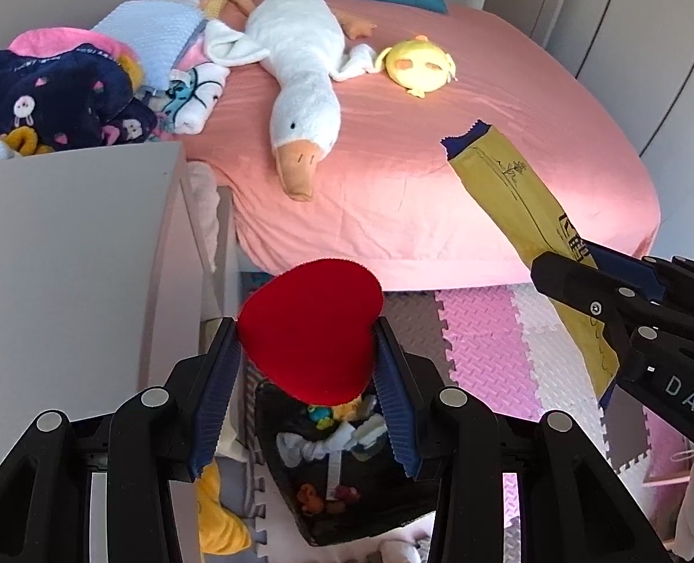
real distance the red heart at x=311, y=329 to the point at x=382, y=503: 78.1 centimeters
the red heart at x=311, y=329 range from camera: 10.5 centimeters
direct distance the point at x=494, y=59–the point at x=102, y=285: 147.1 centimeters
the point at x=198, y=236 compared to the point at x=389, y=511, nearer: The point at x=198, y=236
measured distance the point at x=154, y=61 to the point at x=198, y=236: 48.8 centimeters
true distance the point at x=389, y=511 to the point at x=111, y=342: 70.4 centimeters
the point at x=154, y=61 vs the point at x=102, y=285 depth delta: 36.8 centimeters
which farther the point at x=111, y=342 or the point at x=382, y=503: The point at x=382, y=503
